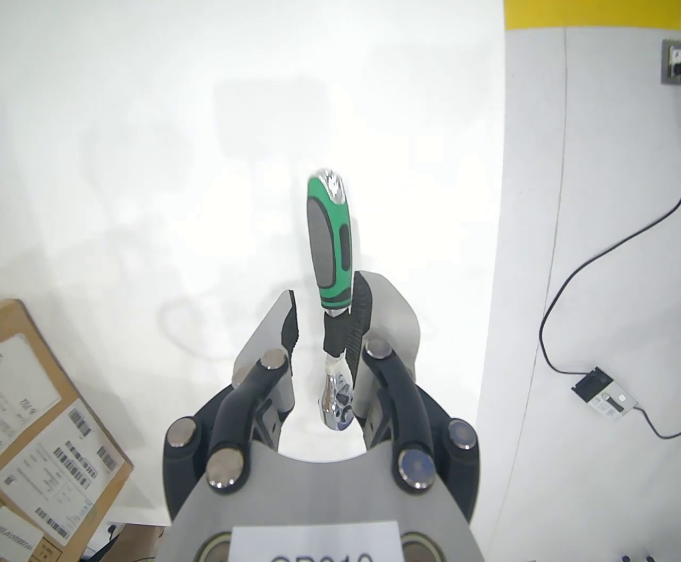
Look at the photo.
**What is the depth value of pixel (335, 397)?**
The camera is 201 millimetres from pixel (335, 397).

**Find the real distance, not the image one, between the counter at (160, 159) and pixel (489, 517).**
The distance is about 2029 millimetres.

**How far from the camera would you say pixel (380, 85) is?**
I'd estimate 141 millimetres.

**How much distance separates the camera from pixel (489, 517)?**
That's 1297 millimetres.

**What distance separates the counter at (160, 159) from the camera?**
I'd estimate 158 millimetres.

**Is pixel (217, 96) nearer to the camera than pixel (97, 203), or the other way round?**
pixel (217, 96)

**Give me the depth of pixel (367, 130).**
I'd estimate 150 millimetres.

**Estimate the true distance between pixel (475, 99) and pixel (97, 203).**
About 255 millimetres, straight-line.

